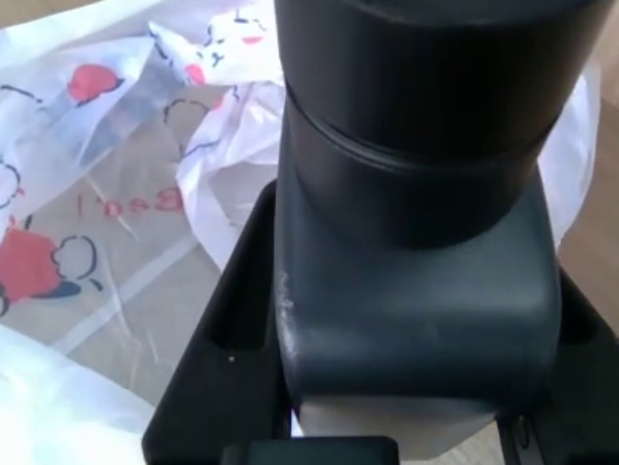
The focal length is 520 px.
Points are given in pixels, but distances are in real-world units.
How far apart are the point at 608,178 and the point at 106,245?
301 millimetres

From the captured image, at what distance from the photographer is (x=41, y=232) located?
277mm

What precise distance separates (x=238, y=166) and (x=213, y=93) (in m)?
0.04

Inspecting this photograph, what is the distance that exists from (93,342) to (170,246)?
60 mm

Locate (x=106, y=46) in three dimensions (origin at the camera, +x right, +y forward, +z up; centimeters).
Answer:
(-10.4, 26.5, 9.6)

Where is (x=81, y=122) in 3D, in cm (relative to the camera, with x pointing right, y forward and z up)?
(-12.1, 27.5, 5.9)

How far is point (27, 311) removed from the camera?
0.854 ft

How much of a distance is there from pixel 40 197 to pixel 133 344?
0.306 feet

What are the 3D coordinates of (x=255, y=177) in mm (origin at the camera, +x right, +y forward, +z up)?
(-30, 293, 32)

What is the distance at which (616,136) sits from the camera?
0.32 m

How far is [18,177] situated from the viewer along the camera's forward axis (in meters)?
0.26

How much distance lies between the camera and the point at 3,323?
25.3 centimetres

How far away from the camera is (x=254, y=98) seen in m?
0.30

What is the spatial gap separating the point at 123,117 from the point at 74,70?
3.4 cm

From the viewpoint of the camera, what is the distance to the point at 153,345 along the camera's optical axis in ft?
0.80

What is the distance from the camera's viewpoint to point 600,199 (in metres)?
0.30

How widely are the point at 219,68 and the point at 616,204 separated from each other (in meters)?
0.25

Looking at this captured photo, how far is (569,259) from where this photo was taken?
0.935 ft
